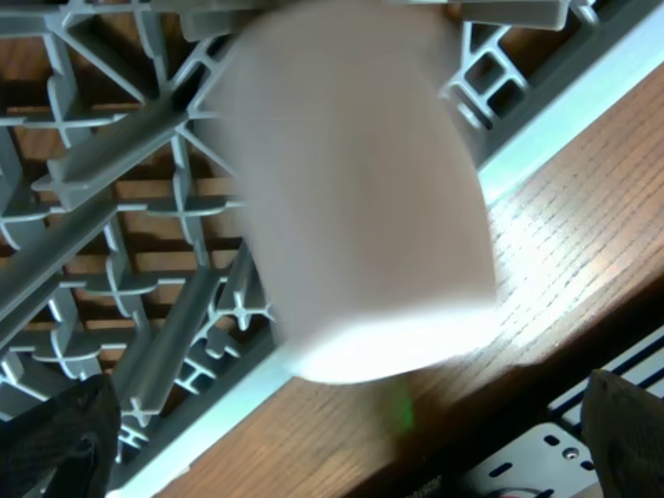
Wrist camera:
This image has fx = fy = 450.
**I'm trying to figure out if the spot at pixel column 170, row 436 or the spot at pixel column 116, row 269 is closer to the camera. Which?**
spot at pixel column 116, row 269

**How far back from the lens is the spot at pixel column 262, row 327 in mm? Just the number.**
229

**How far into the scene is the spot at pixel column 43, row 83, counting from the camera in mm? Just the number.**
177

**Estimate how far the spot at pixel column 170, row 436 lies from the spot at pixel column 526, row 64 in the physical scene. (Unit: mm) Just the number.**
254

